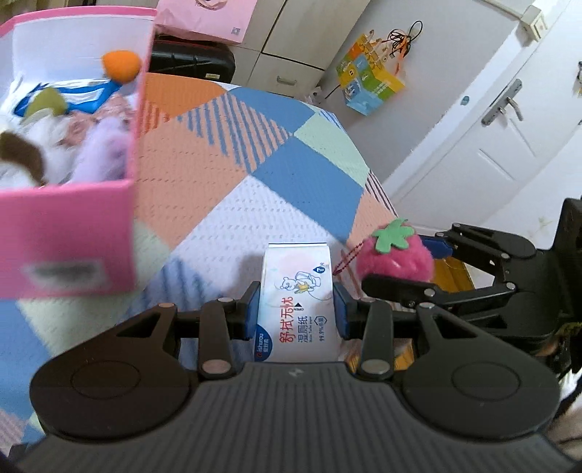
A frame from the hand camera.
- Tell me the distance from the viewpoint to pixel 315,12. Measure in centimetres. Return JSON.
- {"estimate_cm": 85.0}
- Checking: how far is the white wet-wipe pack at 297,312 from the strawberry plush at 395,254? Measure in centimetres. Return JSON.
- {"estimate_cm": 8.4}
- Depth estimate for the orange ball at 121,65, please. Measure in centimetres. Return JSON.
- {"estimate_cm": 21.4}
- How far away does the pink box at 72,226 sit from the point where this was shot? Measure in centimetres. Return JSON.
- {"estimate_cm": 8.1}
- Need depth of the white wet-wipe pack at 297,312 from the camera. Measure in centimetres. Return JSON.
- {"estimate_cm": 13.5}
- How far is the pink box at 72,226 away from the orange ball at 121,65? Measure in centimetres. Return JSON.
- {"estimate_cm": 24.2}
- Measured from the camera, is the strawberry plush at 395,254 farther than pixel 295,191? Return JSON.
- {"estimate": false}
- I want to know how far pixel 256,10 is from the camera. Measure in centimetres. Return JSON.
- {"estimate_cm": 77.1}
